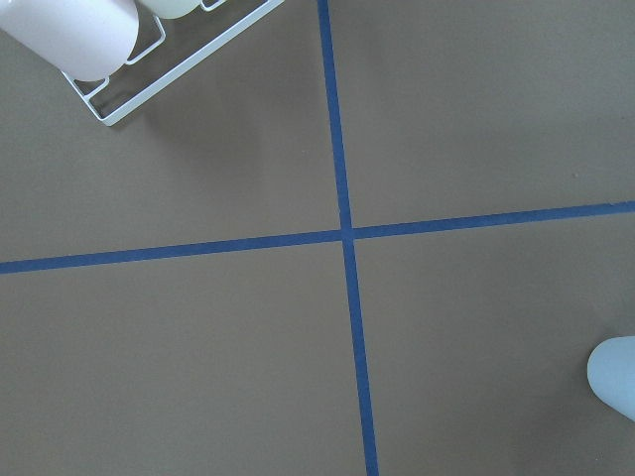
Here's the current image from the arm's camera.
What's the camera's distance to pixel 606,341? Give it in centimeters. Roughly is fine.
I'd estimate 38 cm.

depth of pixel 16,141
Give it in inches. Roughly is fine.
It's 16 in away.

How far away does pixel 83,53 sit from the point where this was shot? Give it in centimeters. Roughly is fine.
Pixel 83,53 sits about 31 cm away.

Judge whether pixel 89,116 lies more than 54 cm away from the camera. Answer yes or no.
No.

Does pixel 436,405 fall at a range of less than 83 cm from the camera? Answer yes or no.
Yes.

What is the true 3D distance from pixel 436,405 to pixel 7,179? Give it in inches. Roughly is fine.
That's roughly 17 in.

